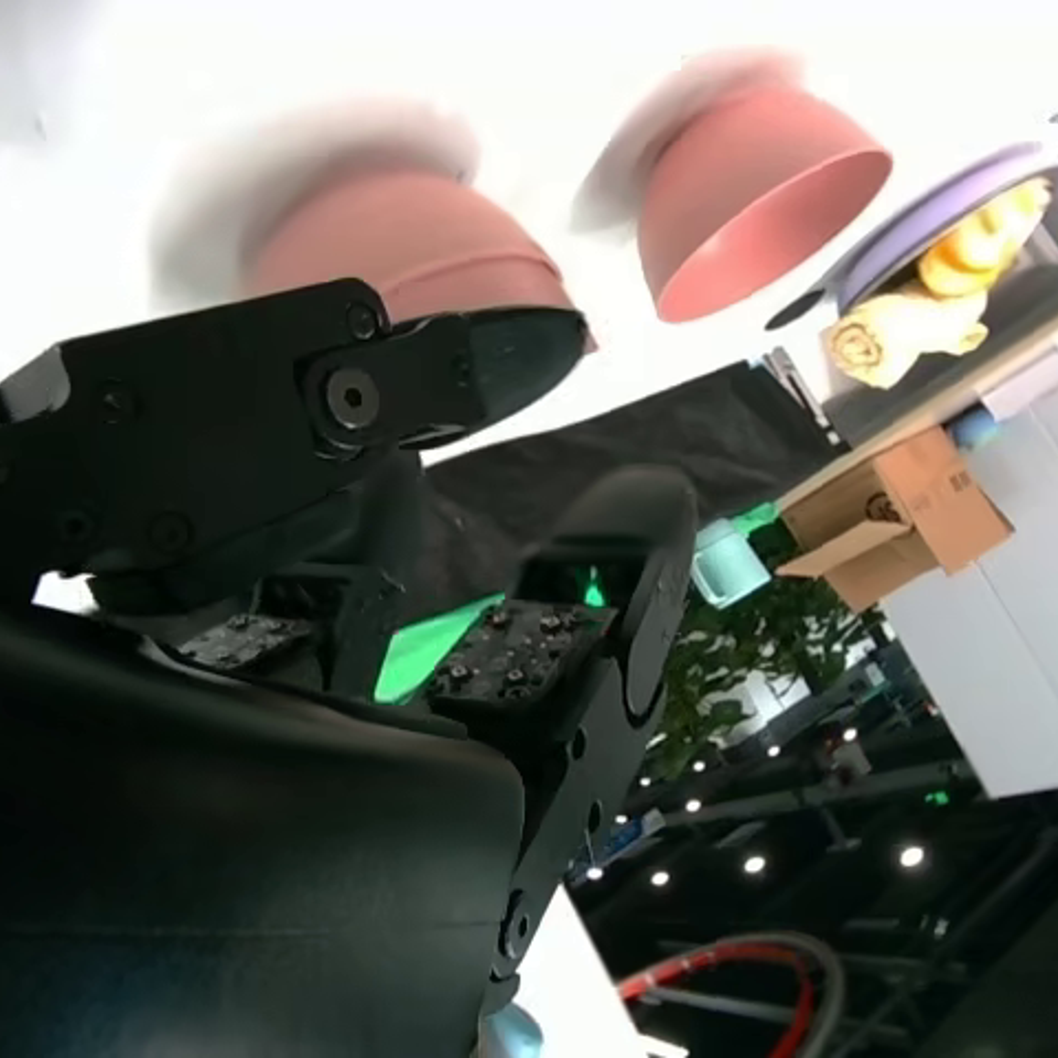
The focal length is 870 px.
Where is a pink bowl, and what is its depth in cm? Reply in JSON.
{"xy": [772, 170], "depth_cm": 31.7}
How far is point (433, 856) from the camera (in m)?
0.079
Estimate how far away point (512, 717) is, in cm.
11.1
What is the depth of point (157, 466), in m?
0.079
